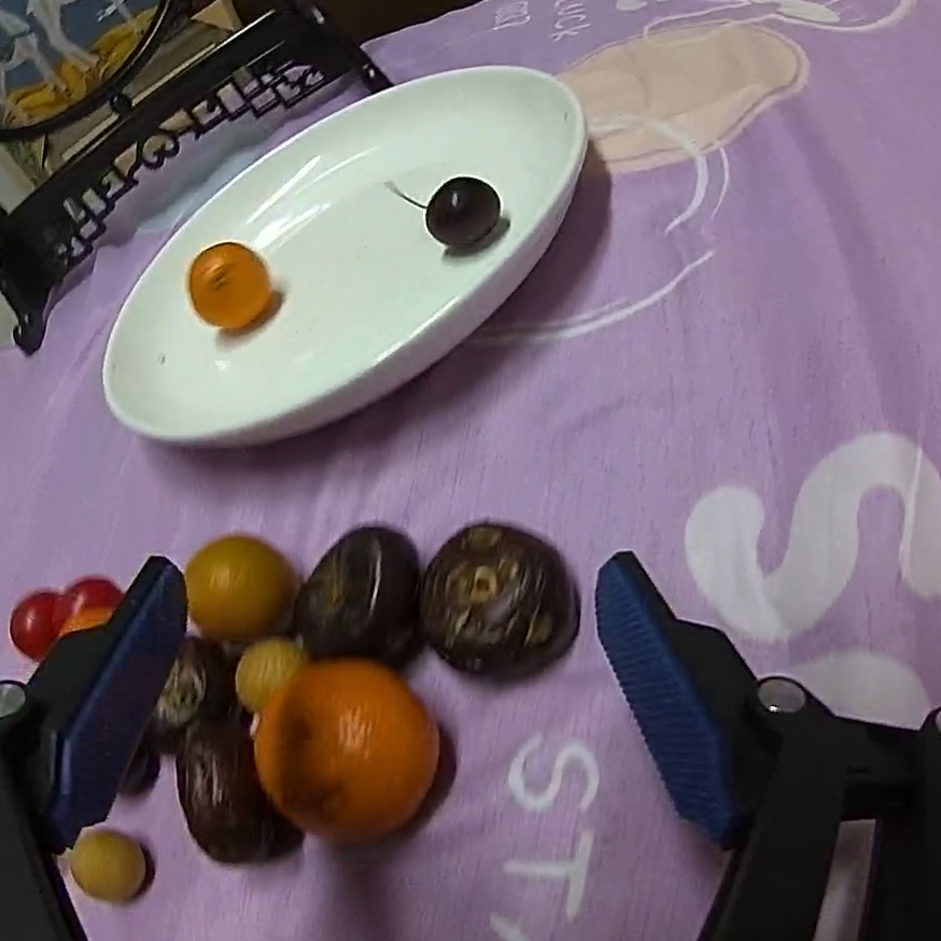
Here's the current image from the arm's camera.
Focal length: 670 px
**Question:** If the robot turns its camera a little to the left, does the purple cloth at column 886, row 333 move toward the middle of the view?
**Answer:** No

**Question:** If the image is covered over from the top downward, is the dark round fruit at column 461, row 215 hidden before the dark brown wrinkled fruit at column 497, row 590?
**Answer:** Yes

